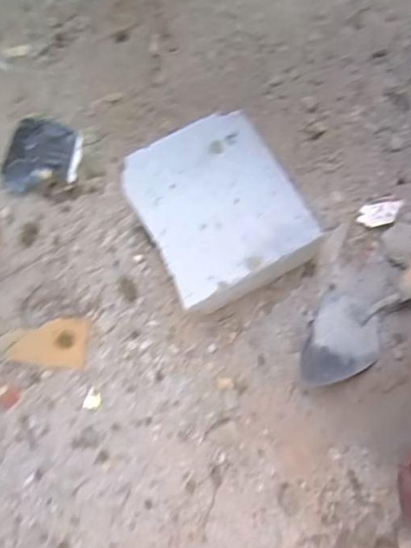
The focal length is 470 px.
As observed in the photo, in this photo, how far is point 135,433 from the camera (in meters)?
0.525

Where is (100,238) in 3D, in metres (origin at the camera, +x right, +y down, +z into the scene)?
(-0.131, -0.045, 0.596)

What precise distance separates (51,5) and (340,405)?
0.675 metres

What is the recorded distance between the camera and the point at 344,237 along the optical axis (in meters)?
0.564

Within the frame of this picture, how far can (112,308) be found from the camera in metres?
0.569

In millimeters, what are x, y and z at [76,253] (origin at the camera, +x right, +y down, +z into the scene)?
(-159, -25, 589)

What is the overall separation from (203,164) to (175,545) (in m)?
0.410

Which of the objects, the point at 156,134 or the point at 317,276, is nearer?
the point at 317,276

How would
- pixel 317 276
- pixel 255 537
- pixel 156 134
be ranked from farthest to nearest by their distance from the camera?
1. pixel 156 134
2. pixel 317 276
3. pixel 255 537

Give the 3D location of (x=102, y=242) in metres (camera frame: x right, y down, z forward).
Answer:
(-0.128, -0.040, 0.595)

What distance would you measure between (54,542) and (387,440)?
0.367m

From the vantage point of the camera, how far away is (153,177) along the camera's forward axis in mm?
534

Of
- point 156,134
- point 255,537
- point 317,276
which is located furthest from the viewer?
point 156,134

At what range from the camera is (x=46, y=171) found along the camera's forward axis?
0.612 meters

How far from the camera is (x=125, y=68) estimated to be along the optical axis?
658 millimetres

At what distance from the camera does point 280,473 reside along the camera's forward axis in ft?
1.694

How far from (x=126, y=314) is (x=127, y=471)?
173 mm

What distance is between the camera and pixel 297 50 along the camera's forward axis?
647 mm

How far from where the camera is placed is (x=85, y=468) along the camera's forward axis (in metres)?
0.518

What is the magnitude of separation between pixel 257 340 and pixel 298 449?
0.127 m

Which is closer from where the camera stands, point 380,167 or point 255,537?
point 255,537

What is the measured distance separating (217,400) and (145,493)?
0.400 feet

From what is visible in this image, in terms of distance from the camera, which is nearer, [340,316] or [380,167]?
[340,316]
